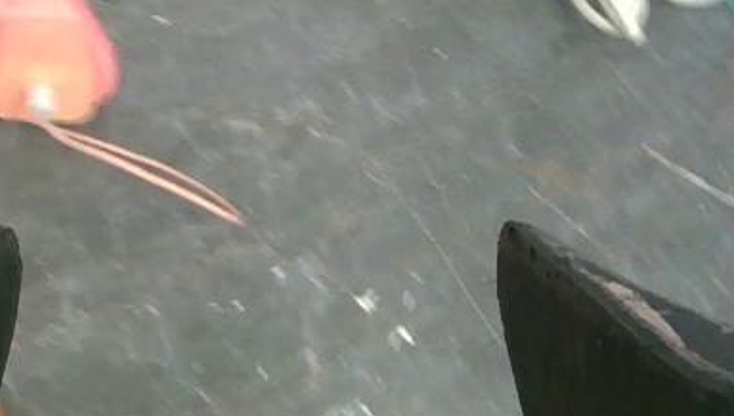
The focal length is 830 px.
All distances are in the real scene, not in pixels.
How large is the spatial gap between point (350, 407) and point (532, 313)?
10.80 inches

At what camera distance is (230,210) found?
0.402 m

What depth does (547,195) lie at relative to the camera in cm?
47.7

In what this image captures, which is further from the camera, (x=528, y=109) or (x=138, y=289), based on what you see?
(x=528, y=109)

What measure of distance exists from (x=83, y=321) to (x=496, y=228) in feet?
0.724

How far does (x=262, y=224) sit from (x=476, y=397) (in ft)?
0.442

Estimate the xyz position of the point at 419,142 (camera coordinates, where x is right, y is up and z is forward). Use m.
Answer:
(0.027, 0.037, 0.455)

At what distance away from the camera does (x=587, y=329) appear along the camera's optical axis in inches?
4.45

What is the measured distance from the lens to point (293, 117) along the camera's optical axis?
0.430 metres

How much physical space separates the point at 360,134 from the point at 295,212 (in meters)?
0.059

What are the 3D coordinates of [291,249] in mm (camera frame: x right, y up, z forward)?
(-39, -20, 408)

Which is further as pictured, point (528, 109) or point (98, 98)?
point (528, 109)

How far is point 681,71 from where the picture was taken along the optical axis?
0.546m

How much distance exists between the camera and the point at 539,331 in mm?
132

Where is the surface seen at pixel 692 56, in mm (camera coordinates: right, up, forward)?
(207, 99, 555)

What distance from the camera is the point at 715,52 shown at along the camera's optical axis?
0.563 meters

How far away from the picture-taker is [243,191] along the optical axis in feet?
1.336

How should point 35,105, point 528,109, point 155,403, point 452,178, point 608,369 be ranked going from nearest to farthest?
point 608,369, point 35,105, point 155,403, point 452,178, point 528,109

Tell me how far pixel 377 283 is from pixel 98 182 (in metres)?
0.146

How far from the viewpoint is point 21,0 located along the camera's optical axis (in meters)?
0.330

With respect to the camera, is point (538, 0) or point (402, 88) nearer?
point (402, 88)

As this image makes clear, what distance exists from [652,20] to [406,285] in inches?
10.35

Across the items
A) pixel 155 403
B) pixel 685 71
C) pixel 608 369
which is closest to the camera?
pixel 608 369
